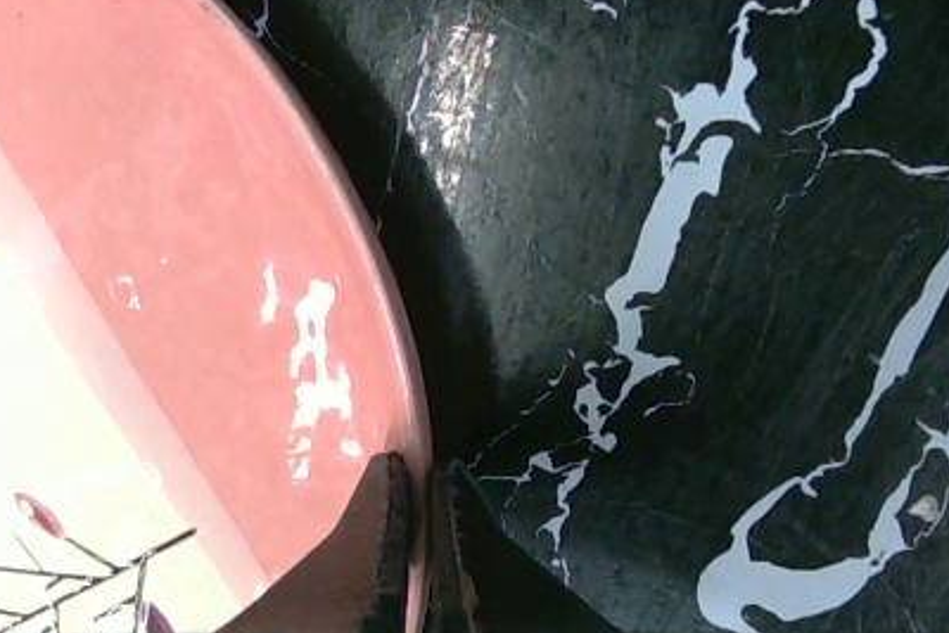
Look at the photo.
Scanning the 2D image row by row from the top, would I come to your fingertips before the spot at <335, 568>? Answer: yes
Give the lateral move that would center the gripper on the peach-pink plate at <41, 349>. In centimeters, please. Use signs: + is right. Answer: -7.1
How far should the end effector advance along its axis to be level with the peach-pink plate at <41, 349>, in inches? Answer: 1.2
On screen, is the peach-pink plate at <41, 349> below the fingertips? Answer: no
